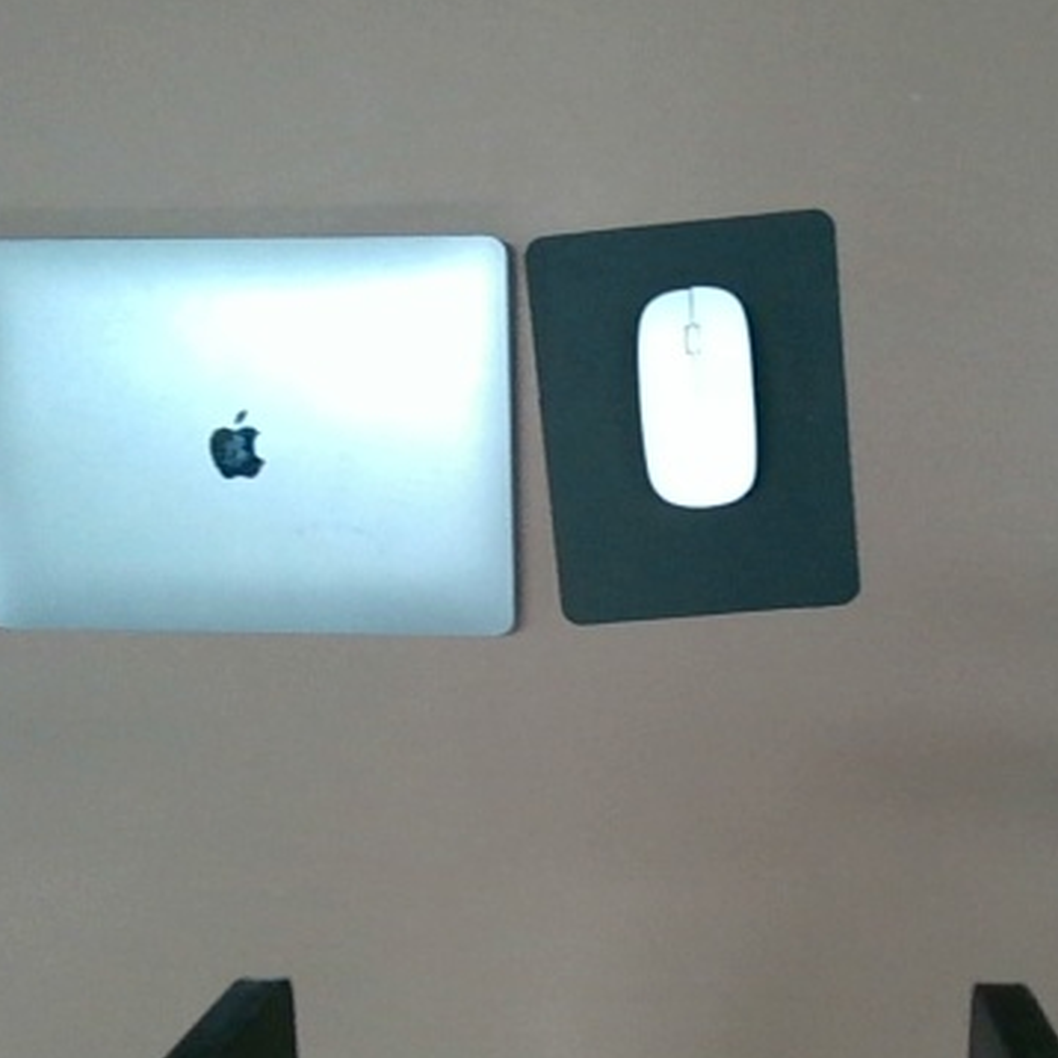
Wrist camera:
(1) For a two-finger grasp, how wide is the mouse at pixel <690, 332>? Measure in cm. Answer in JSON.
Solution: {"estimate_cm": 6.0}
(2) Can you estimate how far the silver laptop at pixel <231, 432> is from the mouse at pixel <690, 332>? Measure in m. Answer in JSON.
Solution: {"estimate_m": 0.256}
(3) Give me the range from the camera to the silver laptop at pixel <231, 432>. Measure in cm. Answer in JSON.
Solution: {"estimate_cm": 62.2}
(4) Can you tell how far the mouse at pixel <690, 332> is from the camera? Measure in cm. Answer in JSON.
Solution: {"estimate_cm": 59.5}
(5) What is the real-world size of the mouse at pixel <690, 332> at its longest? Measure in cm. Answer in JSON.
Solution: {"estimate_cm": 11.3}
